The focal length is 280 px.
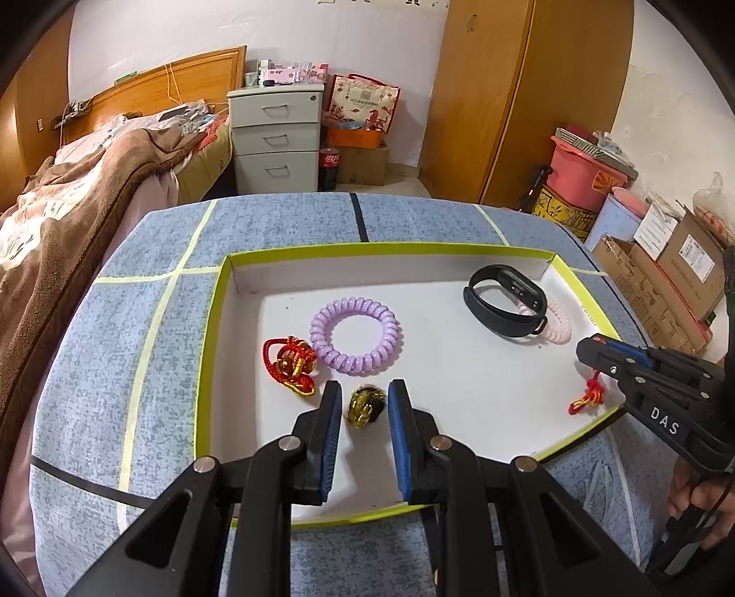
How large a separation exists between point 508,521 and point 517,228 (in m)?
0.328

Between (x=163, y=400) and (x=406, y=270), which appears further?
(x=406, y=270)

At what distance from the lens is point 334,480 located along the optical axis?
0.113 meters

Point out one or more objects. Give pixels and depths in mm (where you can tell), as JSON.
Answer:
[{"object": "pink bin", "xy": [592, 170]}, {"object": "gold-and-black charm", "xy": [365, 404], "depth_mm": 130}, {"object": "pink coil bracelet", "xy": [558, 322]}, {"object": "black smart band", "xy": [506, 300]}, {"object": "red-and-gold knot charm", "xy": [291, 365], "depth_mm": 134}, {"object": "red knot charm", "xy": [587, 394], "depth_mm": 143}]

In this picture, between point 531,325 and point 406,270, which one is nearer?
point 531,325

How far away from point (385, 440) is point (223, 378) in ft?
0.285

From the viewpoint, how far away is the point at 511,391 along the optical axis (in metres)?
0.153

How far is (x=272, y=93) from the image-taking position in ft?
2.650

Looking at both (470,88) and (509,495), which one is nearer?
(509,495)

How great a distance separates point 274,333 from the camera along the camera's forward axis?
0.164 meters

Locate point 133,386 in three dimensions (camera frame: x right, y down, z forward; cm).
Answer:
(-13.7, 4.2, 12.4)

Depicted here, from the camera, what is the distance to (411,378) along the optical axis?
153 millimetres

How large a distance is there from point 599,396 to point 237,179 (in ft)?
4.479

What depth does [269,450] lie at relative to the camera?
0.068m

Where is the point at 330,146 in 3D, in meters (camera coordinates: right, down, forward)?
(-0.166, -0.850, 1.230)

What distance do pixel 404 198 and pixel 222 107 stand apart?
139.1cm

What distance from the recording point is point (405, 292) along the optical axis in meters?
0.197

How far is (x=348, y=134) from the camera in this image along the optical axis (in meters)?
1.206
